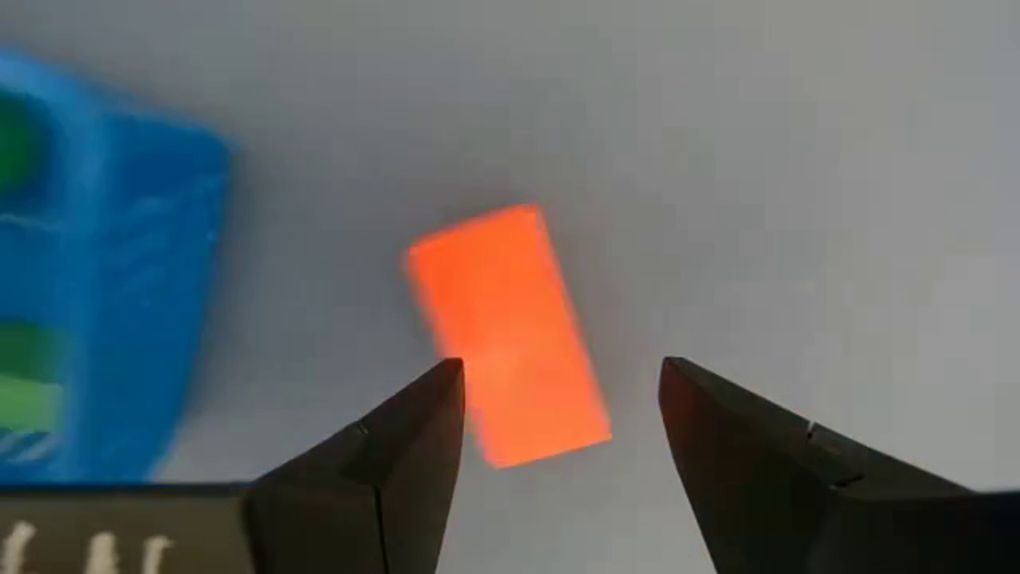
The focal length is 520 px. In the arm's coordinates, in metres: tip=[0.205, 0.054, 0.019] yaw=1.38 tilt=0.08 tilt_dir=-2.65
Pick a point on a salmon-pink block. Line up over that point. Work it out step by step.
Salmon-pink block: at (507, 335)
Where the gripper would land: (559, 368)
Gap right in the image ≈ -0.012 m
Gap up in the image ≈ 0.007 m
Image right, in the arm's axes = (cos(yaw), sin(yaw)) = (cos(1.38), sin(1.38)) = (0.190, 0.982)
Image up, in the arm's axes = (-sin(yaw), cos(yaw)) = (-0.982, 0.190)
Move = gap right × image right + gap up × image up = -0.012 × (0.190, 0.982) + 0.007 × (-0.982, 0.190) = (-0.009, -0.010) m
New position = tip + move = (0.205, 0.054) + (-0.009, -0.010) = (0.196, 0.044) m
Distance to move = √((-0.009)² + (-0.010)²) = 0.013 m
Already lined up (within 0.02 m)? 0.013 < 0.02, so yes
